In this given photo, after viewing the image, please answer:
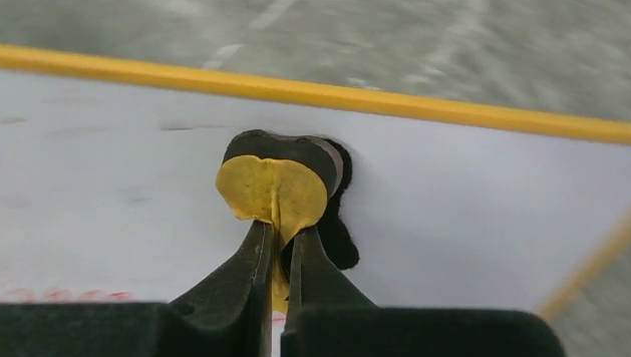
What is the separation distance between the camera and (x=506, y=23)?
276 millimetres

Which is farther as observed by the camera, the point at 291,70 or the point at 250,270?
the point at 291,70

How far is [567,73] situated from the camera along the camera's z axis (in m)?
0.276

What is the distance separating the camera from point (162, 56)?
0.920 ft

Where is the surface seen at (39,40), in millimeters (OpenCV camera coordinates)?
(-183, -92, 281)

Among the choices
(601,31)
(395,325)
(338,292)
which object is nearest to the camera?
(395,325)

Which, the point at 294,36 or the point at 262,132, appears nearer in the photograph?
the point at 262,132

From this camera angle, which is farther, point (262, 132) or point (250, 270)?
point (262, 132)

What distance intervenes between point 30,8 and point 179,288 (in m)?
0.222

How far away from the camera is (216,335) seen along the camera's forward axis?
4.1 centimetres

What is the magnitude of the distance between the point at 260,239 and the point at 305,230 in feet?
0.048

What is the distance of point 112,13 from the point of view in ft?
0.919

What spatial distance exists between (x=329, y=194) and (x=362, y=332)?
0.316ft

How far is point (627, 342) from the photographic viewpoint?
280 millimetres

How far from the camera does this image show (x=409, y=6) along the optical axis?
0.277 meters

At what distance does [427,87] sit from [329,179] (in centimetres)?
17.4

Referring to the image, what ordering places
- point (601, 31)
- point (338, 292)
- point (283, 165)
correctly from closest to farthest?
point (338, 292)
point (283, 165)
point (601, 31)

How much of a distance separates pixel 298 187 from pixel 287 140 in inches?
0.57

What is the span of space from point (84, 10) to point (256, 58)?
0.390ft

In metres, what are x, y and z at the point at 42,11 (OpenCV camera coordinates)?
(-0.181, -0.111, 0.281)

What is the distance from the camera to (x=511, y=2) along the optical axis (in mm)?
275

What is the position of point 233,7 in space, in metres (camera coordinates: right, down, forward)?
(-0.053, -0.111, 0.278)

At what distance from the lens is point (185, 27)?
0.917ft
